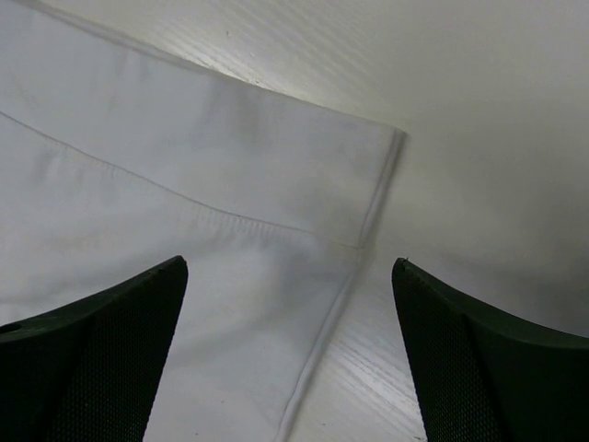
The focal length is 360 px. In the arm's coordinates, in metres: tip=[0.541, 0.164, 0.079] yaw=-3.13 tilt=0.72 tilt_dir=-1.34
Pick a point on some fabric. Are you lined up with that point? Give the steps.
Fabric: at (142, 158)
Where the gripper would land, going straight down: (311, 236)
Gap right in the picture ≈ -0.101 m
Gap up in the picture ≈ 0.043 m
Picture right, in the arm's axes = (cos(yaw), sin(yaw)) = (cos(-3.13), sin(-3.13)) = (-1.000, -0.012)
Picture up, in the arm's axes = (-sin(yaw), cos(yaw)) = (0.012, -1.000)
Move = gap right × picture right + gap up × picture up = -0.101 × (-1.000, -0.012) + 0.043 × (0.012, -1.000) = (0.102, -0.042) m
Target = tip + move = (0.541, 0.164) + (0.102, -0.042) = (0.643, 0.122) m
Length of the move = √(0.102² + (-0.042)²) = 0.110 m
Lined up (within 0.02 m)? 0.110 ≥ 0.02, so no
